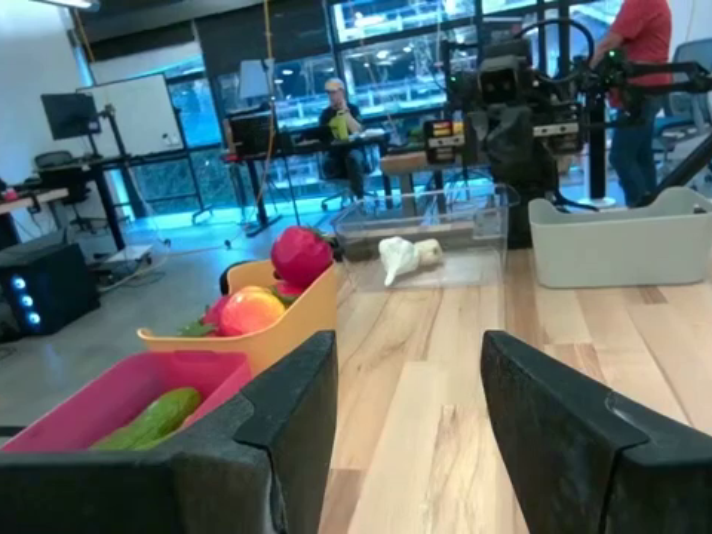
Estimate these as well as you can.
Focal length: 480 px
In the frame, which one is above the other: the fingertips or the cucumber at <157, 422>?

the fingertips

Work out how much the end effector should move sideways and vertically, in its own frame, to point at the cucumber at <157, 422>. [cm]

17.0 cm to the left and 17.8 cm down

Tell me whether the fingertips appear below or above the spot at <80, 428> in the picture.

above

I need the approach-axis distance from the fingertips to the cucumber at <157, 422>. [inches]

8.2 in

